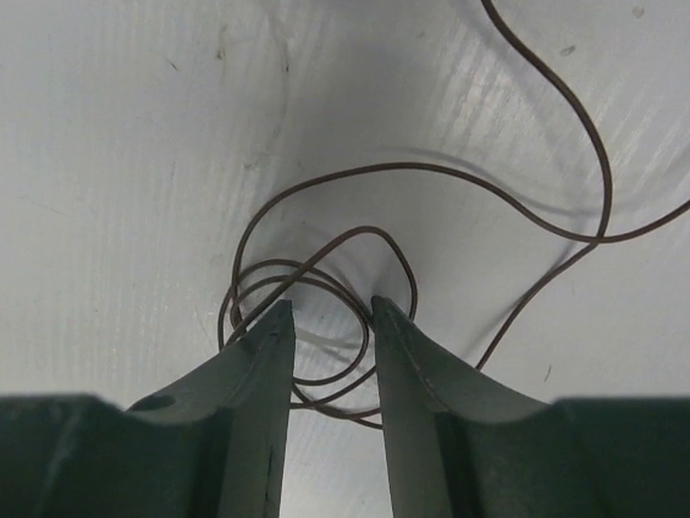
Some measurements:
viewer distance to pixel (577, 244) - 138 mm
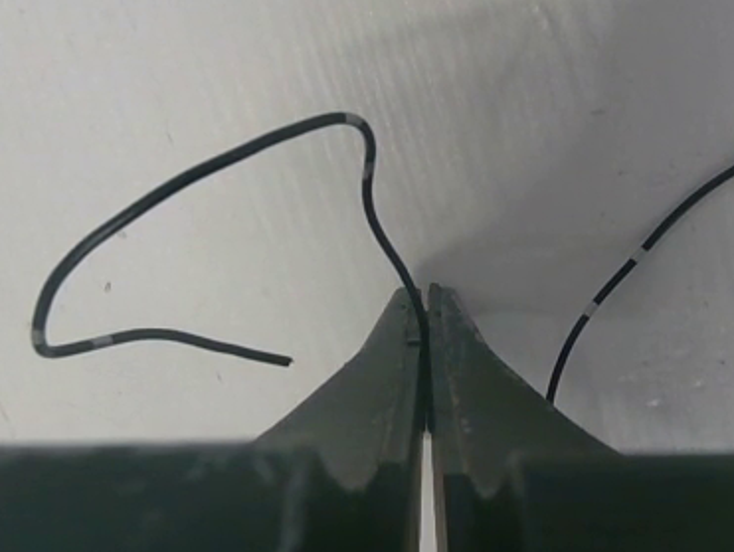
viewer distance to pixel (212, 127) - 162 mm
